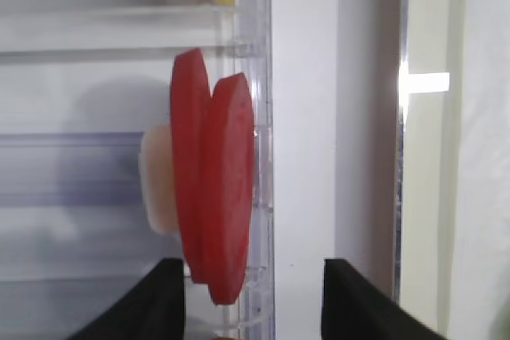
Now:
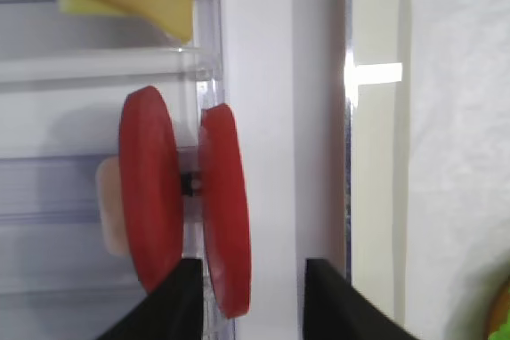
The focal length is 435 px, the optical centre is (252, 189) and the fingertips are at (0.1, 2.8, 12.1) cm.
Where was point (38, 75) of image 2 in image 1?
[63, 44]
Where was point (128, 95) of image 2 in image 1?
[177, 57]
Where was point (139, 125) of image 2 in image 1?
[193, 87]
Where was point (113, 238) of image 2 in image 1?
[158, 214]
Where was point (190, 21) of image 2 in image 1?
out of view
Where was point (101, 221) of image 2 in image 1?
[143, 196]
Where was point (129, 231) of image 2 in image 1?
[179, 206]
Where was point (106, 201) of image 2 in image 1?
[151, 173]
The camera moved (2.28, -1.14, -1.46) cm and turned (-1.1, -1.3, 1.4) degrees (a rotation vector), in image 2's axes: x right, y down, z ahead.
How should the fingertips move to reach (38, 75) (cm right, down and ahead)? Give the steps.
Same point in image 1: (63, 44)
Lens distortion: small
With the camera's turn undone = (63, 44) rotated by (1.1, 1.3, -1.4) degrees = (70, 41)
Shift in y = 41 - 75 = -34 px
Pixels from centre = 41 - 189 = -148 px
Depth = (focal length × move down - pixels from centre × move ahead) / shift = (435 × (-1.14) - (-148) × (-1.46)) / (-34) = (-495.9 - 216.08) / (-34) = -711.98 / (-34) = 20.9 cm
Right of the camera = (x - centre x) × depth / focal length = (38 - 252) × 20.9 / 435 = -10.3 cm
Down from the camera = (y - centre y) × depth / focal length = (75 - 189) × 20.9 / 435 = -5.5 cm
From the fingertips = (right, down, depth) - fingertips = (-10.3, -5.5, 20.9) - (0.1, 2.8, 12.1) = (-10.4, -8.3, 8.8) cm
Is that point where the fingertips would close? no
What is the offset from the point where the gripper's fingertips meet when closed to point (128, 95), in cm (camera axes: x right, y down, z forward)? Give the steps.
Same point in image 1: (177, 57)
Lens distortion: small
With the camera's turn undone = (177, 57) rotated by (1.1, 1.3, -1.4) degrees = (183, 50)
Shift in x = 183 - 128 = 55 px
Pixels from centre = 183 - 252 = -69 px
Depth = (focal length × move right - pixels from centre × move ahead) / shift = (435 × 2.28 - (-69) × (-1.46)) / 55 = (991.8 - 100.74) / 55 = 891.06 / 55 = 16.2 cm
Right of the camera = (x - centre x) × depth / focal length = (128 - 252) × 16.2 / 435 = -4.6 cm
Down from the camera = (y - centre y) × depth / focal length = (95 - 189) × 16.2 / 435 = -3.5 cm
From the fingertips = (right, down, depth) - fingertips = (-4.6, -3.5, 16.2) - (0.1, 2.8, 12.1) = (-4.7, -6.3, 4.1) cm
Is that point where the fingertips would close? no
